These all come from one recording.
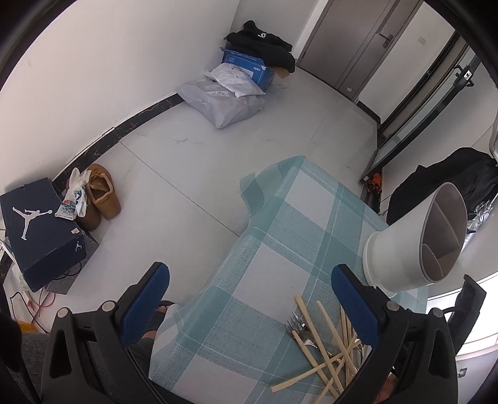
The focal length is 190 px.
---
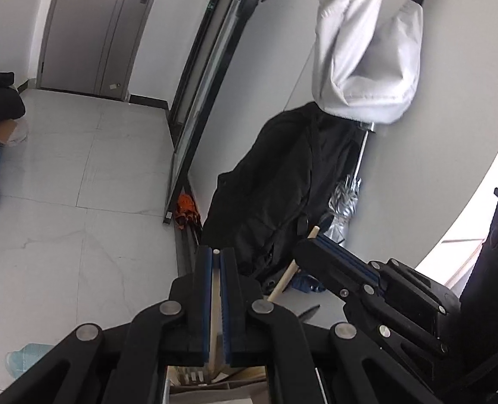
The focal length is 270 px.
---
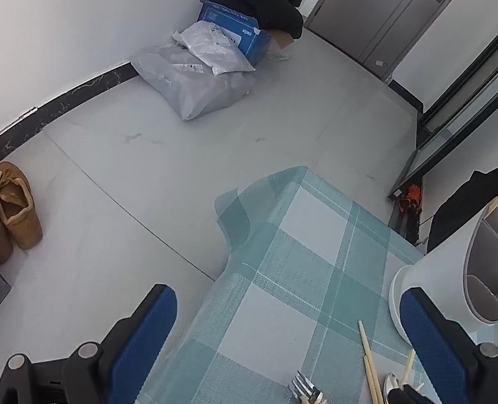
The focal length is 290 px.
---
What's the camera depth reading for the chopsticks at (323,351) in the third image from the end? ~6.9 inches
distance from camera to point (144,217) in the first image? ~24.1 inches
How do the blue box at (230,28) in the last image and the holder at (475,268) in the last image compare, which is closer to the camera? The holder
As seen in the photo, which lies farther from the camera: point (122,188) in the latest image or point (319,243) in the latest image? Point (122,188) in the latest image
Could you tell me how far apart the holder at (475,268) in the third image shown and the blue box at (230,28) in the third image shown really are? ~47.2 inches
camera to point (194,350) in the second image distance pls ~2.5 inches
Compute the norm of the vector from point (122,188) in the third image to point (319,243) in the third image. ~24.0 inches
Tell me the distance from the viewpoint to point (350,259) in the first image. ~10.0 inches
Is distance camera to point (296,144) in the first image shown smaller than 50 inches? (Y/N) Y
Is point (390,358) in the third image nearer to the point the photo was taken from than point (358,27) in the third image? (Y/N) Y
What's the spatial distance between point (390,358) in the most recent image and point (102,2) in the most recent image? ~40.5 inches
